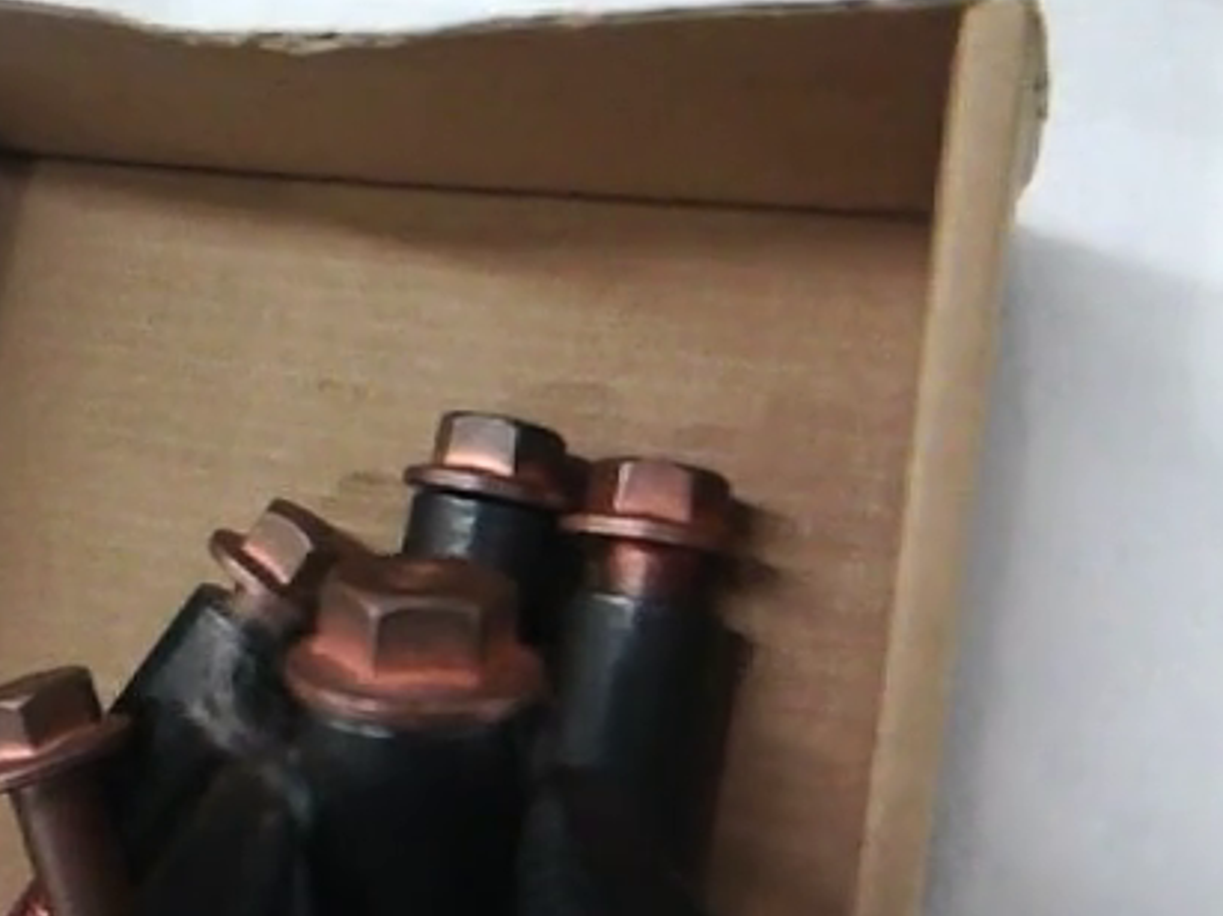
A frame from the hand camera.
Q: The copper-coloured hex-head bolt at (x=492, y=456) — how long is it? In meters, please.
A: 0.016 m, roughly.
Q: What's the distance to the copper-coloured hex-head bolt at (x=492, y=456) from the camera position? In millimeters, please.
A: Approximately 165 mm.
